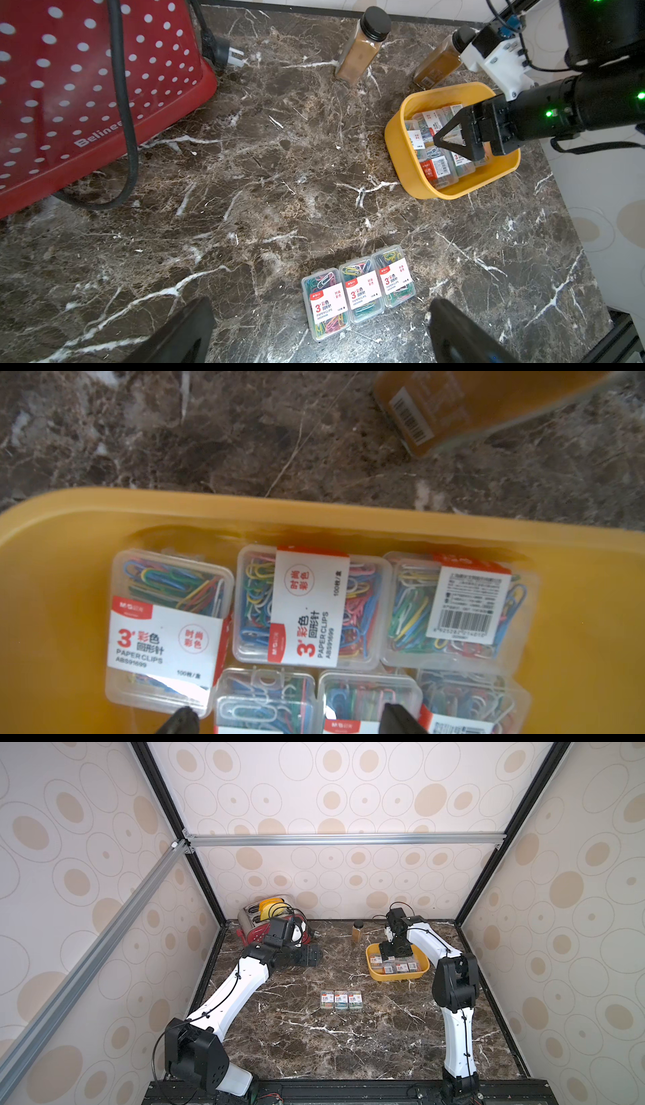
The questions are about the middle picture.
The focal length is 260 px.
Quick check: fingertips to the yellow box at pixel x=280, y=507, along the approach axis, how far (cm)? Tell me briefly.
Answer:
Approximately 0.7 cm.
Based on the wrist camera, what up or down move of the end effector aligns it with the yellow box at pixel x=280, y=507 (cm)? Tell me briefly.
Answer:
Estimate: 7.1 cm up.
